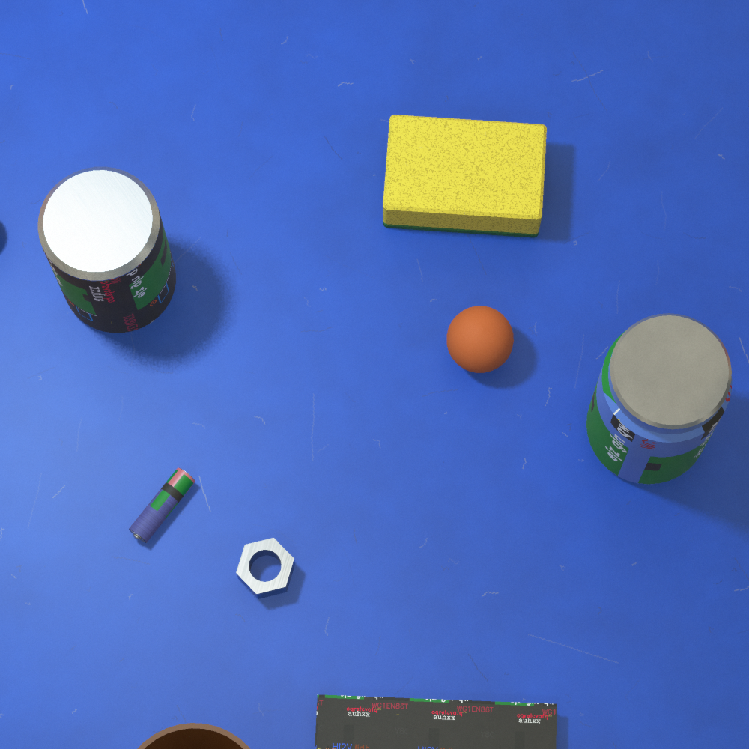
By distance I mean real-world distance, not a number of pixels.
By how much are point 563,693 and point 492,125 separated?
36.8 cm

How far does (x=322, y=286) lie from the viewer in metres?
1.371

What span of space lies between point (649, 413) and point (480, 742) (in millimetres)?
229

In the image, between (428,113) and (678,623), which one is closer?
(678,623)

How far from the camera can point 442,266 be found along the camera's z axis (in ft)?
4.508

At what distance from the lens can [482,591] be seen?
1311 millimetres

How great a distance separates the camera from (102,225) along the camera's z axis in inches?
49.86

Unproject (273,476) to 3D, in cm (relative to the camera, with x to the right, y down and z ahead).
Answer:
(-6.4, 6.5, 133.4)

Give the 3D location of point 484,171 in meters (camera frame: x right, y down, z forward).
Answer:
(0.071, -0.131, 1.355)

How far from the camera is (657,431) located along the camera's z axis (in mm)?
1220

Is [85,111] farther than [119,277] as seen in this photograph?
Yes

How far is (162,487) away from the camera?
4.332 ft

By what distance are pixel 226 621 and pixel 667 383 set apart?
0.314 metres

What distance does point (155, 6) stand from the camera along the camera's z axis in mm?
1430

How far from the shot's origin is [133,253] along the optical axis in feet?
4.137

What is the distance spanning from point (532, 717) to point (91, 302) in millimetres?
372

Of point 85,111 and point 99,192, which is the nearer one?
point 99,192
